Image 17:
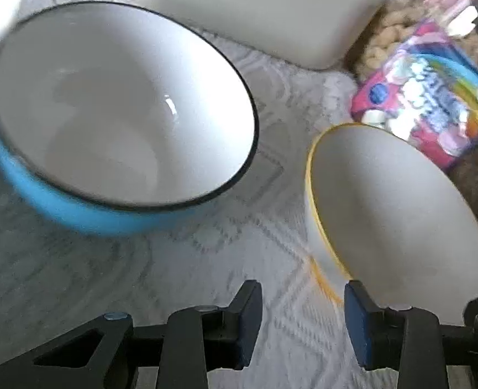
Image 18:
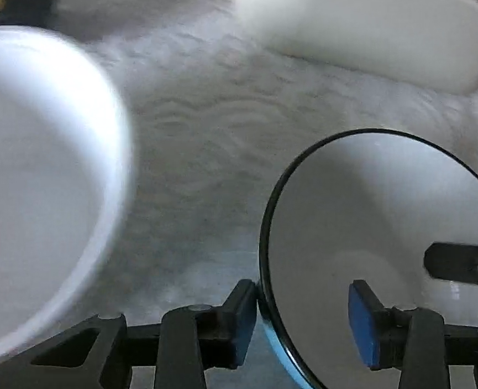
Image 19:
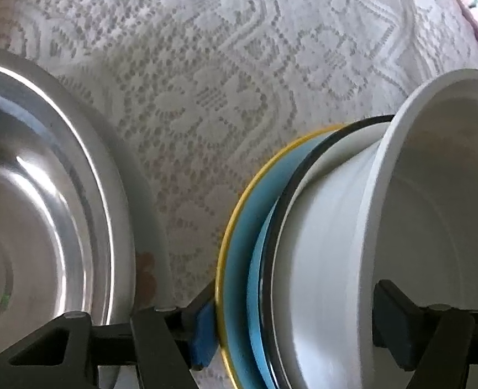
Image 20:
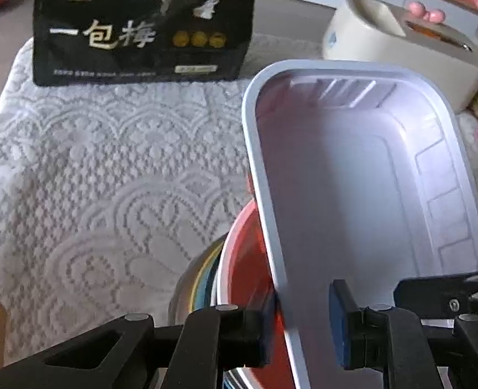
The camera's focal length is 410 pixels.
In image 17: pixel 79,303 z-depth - 19.6 centimeters
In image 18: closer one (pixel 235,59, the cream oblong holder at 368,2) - the cream oblong holder at 368,2
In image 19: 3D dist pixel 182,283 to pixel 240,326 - 8.8 centimeters
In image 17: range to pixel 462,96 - 31.0 centimeters
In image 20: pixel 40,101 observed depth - 38.5 centimeters
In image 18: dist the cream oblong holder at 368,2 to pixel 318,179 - 15.0 centimeters
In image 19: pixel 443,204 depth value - 16.8 centimeters
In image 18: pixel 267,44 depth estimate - 29.6 centimeters
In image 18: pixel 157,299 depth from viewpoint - 20.3 centimeters
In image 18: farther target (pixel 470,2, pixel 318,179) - pixel 470,2
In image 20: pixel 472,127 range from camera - 55.8 centimeters
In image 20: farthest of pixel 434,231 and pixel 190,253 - pixel 190,253
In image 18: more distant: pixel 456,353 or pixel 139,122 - pixel 139,122
